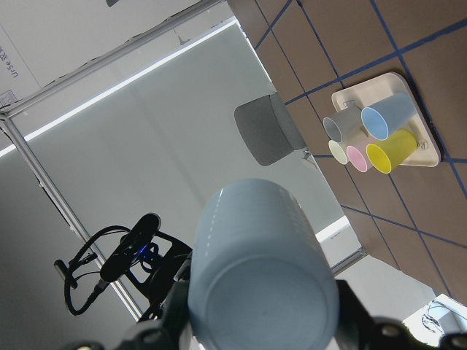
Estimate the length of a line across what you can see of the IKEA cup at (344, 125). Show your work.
Physical span ~ 7.2 cm
Edges: (338, 111), (350, 136)
Span in the image = sqrt((350 - 338)**2 + (136 - 111)**2) = 28 px
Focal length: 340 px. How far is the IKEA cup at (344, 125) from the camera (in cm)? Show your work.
Depth = focal length * physical span / span in the image = 340 * 7.2 / 28 = 87.4 cm
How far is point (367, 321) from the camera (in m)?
0.12
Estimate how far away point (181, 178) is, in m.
2.23
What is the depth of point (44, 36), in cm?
210.6
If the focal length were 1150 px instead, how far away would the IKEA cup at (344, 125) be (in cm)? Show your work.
Depth = focal length * physical span / span in the image = 1150 * 7.2 / 28 = 295.7 cm
